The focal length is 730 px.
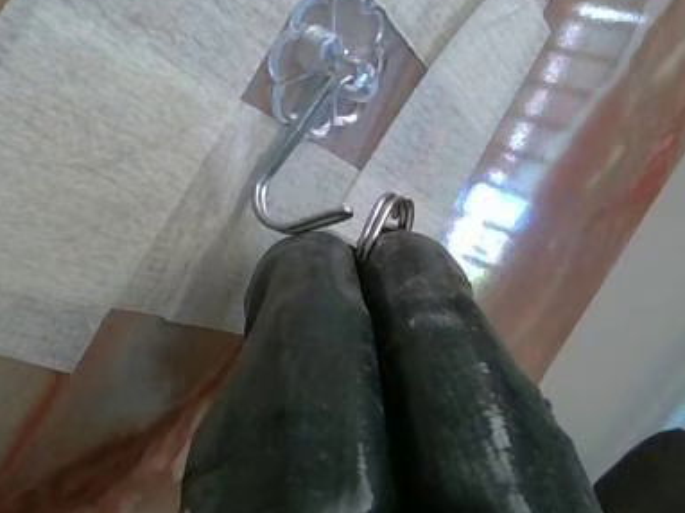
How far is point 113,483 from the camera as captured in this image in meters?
0.11

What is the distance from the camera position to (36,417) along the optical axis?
95 mm

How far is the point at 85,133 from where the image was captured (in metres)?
0.08

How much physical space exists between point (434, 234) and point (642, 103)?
0.282 feet

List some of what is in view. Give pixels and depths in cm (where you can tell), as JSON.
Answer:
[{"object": "taped hook", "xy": [259, 196], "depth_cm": 10.3}, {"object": "key ring", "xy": [386, 216]}]

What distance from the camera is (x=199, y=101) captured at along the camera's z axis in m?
0.09

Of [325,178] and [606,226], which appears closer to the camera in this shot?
[325,178]

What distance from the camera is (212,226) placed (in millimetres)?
99

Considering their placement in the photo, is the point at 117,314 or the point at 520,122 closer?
the point at 117,314

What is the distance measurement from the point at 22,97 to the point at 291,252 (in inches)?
1.78

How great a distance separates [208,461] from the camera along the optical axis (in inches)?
2.72

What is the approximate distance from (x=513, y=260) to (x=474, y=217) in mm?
33

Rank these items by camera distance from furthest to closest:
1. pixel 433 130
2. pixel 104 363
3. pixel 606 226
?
pixel 606 226
pixel 433 130
pixel 104 363

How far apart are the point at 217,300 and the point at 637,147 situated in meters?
0.15

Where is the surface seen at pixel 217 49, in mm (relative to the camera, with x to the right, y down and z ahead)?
(-15, -25, 86)

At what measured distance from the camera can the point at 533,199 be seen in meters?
0.18

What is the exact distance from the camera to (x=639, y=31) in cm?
17.4

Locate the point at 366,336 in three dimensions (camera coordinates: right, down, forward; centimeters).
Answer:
(0.2, 0.9, 8.2)
